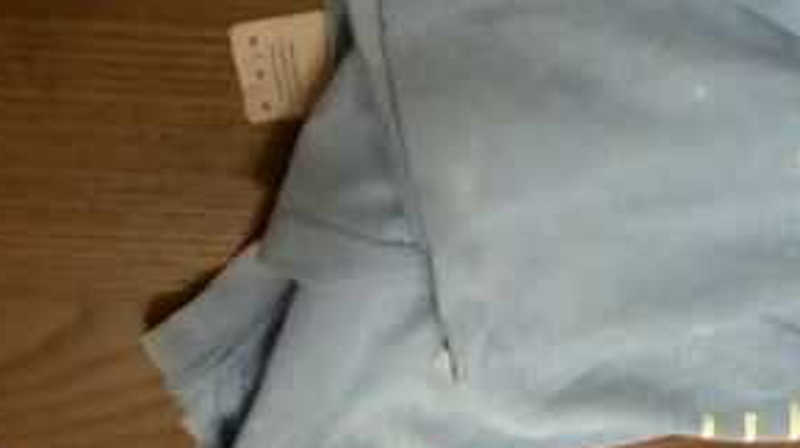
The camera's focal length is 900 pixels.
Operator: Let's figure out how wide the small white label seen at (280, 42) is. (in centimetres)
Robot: 2.2 centimetres
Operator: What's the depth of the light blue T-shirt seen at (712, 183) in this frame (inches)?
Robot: 9.1 inches
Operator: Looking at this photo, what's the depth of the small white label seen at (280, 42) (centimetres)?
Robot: 22.3 centimetres
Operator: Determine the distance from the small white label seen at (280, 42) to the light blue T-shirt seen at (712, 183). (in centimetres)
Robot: 11.5 centimetres
